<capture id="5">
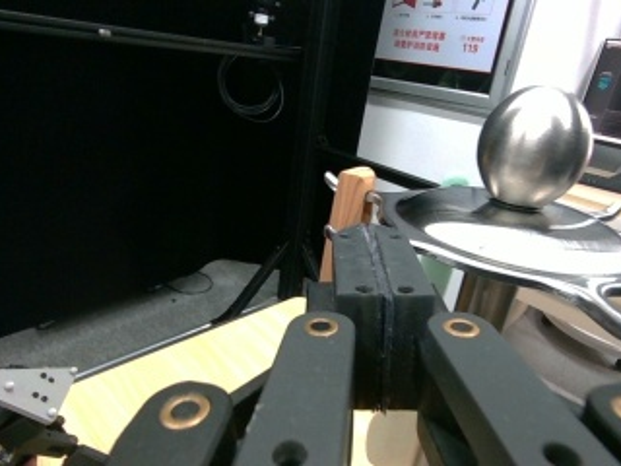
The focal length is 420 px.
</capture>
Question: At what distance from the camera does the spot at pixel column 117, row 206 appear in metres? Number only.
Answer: 1.40

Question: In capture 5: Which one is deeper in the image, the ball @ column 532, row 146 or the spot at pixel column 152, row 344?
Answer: spot at pixel column 152, row 344

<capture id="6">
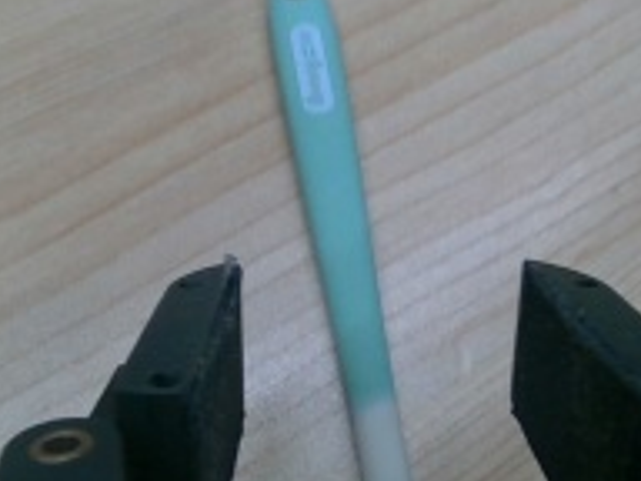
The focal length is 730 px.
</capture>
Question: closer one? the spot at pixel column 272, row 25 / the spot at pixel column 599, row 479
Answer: spot at pixel column 599, row 479

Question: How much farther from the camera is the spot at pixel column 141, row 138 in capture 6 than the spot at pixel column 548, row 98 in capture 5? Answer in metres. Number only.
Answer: 0.05

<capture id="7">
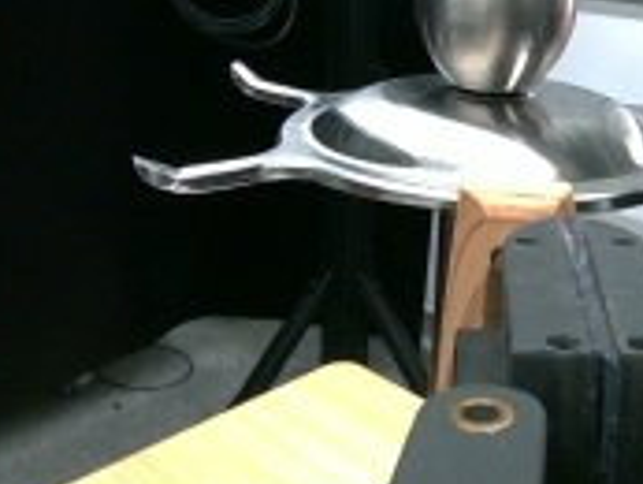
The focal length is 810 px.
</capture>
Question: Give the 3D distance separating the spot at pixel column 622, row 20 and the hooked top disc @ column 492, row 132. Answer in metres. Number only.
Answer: 1.46

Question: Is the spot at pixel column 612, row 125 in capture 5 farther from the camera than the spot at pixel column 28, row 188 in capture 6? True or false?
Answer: true

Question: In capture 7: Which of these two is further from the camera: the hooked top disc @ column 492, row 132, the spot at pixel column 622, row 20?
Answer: spot at pixel column 622, row 20

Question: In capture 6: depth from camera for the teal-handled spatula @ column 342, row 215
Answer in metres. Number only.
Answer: 0.15

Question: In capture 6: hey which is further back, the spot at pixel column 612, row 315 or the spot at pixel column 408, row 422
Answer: spot at pixel column 408, row 422

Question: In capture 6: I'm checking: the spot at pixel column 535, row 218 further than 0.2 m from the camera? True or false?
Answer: false

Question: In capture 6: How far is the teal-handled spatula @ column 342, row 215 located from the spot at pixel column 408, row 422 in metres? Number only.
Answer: 0.04

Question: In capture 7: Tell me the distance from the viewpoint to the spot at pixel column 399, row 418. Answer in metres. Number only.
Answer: 0.74

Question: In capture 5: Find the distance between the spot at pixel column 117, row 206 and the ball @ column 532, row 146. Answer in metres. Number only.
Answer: 1.45

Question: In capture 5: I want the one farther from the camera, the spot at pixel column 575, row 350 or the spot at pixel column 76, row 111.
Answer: spot at pixel column 575, row 350

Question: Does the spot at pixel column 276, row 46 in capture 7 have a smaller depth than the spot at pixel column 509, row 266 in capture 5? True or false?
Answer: false

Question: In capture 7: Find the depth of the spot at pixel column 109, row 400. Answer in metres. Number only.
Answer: 1.78

